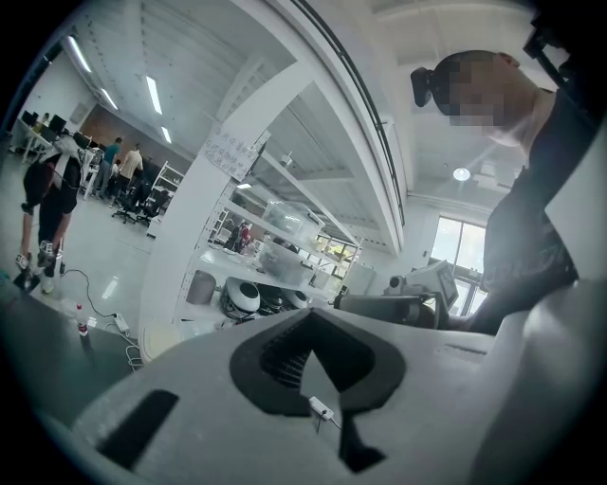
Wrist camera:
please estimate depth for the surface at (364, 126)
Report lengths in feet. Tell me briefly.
Estimated at 4.2 feet.
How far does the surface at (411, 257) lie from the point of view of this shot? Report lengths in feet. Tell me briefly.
12.4 feet from the camera.
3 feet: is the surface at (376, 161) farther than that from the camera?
Yes
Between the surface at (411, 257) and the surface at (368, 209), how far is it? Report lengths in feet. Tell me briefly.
approx 7.2 feet
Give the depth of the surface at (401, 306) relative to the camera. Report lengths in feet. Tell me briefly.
0.5 feet, roughly.
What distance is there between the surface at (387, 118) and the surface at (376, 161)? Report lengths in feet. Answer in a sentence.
It comes to 7.6 feet.
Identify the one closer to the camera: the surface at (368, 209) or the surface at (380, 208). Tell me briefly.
Looks like the surface at (380, 208).
